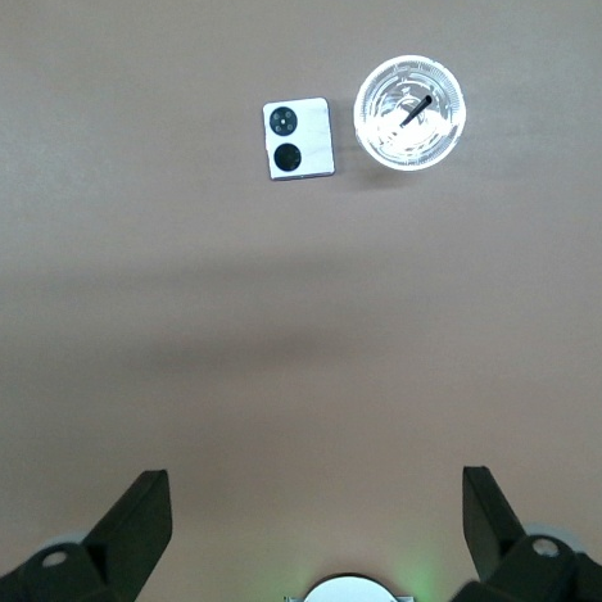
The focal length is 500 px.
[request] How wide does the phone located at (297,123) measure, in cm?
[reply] 7.4 centimeters
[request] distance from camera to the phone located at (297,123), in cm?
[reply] 56.4 centimeters
